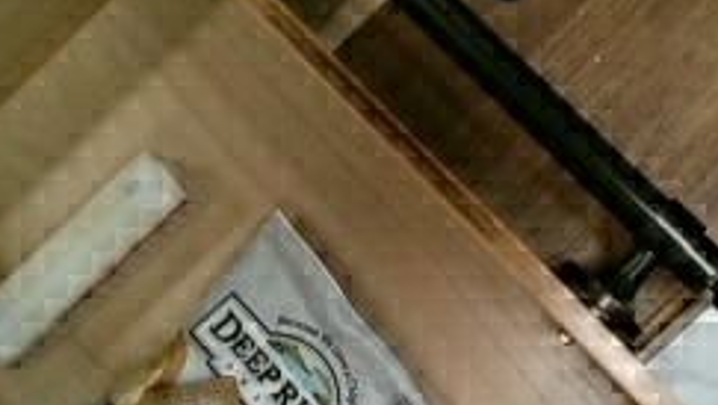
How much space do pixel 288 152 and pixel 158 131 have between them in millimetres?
67

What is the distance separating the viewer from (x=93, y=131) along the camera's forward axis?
1.566 ft

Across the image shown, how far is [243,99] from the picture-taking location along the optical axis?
464 mm

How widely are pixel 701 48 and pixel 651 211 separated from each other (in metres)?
0.118

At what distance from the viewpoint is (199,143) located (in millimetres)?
466

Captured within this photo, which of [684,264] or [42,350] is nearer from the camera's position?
[684,264]

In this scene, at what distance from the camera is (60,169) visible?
478mm

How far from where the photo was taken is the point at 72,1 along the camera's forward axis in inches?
18.37

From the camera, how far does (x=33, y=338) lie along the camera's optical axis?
17.28 inches

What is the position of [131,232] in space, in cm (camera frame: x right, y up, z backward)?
(-10.3, -1.4, -43.4)

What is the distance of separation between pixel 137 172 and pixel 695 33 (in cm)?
27.6

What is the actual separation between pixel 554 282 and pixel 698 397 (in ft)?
0.473

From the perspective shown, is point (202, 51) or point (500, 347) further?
point (202, 51)

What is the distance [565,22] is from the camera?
452mm

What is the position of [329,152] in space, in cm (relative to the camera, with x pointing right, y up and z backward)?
(-1.4, 2.5, -45.2)

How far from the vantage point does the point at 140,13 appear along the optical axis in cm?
48.0

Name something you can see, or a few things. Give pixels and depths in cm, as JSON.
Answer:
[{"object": "drawer", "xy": [276, 214], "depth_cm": 44.3}]
